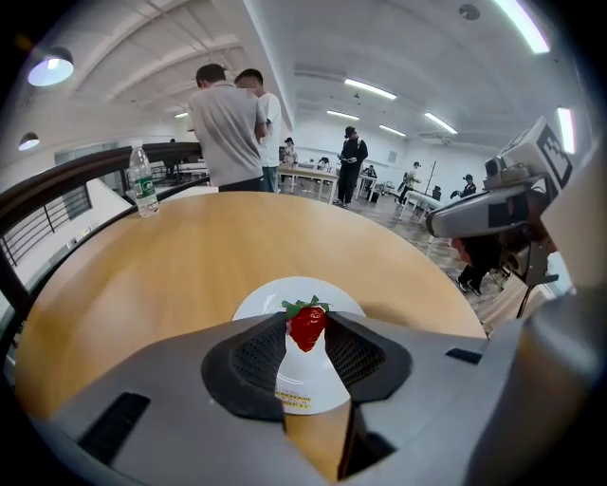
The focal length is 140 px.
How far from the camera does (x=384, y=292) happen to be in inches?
8.21

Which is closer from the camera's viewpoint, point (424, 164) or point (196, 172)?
point (196, 172)

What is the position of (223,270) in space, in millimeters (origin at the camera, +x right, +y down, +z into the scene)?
(-128, 43, 206)

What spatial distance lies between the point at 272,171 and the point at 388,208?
4.154 meters

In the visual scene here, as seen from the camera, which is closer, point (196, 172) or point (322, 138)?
point (196, 172)

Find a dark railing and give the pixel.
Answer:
(67, 180)

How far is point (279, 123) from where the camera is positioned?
1004mm

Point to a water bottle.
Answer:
(142,183)

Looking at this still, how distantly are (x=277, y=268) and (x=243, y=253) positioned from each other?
0.072 meters

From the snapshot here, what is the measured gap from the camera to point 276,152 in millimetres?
1116

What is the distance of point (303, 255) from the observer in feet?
0.867

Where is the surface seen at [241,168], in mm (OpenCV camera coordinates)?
(-399, -471, 802)

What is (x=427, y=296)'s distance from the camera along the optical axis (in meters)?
0.206

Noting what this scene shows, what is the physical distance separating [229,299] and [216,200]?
1.419 feet

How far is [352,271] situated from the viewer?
0.243 metres

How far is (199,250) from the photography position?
0.234 metres

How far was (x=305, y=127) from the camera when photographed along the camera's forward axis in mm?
4591

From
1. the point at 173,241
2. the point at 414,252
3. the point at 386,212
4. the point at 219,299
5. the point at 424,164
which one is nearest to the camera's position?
the point at 219,299

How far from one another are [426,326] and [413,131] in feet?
25.163
